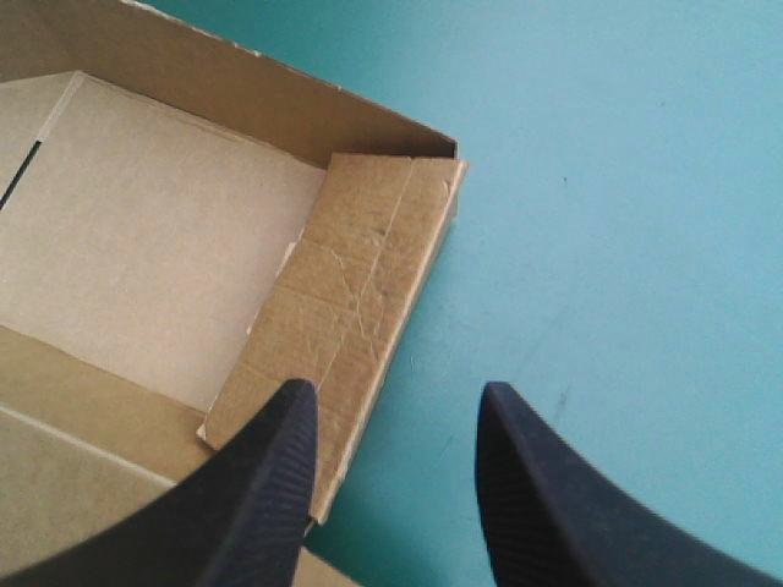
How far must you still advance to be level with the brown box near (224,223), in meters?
~0.271 meters.
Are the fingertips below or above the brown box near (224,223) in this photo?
Below.
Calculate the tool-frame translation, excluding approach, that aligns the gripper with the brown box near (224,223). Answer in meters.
Left by 0.109 meters and down by 0.040 meters.
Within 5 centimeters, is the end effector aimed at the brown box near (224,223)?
No.
